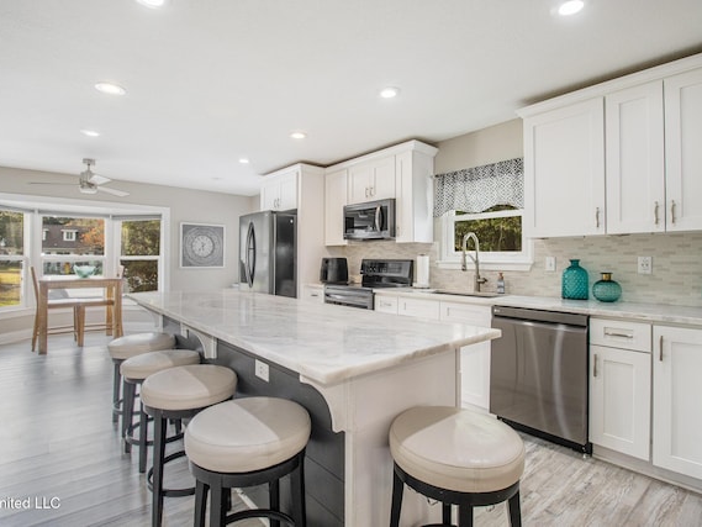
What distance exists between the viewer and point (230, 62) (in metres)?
2.29

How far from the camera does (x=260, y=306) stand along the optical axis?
2152mm

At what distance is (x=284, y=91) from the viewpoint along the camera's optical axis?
271cm

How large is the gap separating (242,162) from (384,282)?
2.32 m

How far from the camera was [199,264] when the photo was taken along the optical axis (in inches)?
254

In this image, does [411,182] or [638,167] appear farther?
[411,182]

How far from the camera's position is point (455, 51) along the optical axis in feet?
7.12

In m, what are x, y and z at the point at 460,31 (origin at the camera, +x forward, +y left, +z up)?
(1.99, -0.59, 1.24)

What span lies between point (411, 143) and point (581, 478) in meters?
2.93

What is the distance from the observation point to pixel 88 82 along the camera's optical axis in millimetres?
2527

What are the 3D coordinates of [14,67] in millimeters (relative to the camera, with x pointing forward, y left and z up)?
(2320, 2131, 1241)

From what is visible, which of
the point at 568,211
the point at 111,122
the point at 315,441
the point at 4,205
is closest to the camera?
the point at 315,441

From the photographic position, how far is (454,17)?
1.88 meters

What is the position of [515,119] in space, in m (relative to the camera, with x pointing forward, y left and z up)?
(3.20, -1.40, 1.24)

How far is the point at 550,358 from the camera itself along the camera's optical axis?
2.37m

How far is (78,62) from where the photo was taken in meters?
2.27

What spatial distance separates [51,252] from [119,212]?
3.64 feet

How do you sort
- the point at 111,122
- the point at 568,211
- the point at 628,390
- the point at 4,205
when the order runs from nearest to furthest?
the point at 628,390, the point at 568,211, the point at 111,122, the point at 4,205

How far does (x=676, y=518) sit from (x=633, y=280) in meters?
1.42

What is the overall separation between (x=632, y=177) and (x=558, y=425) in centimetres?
163

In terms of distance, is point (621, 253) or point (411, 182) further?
point (411, 182)

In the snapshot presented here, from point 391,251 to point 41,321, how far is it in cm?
440

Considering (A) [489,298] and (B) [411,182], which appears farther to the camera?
(B) [411,182]
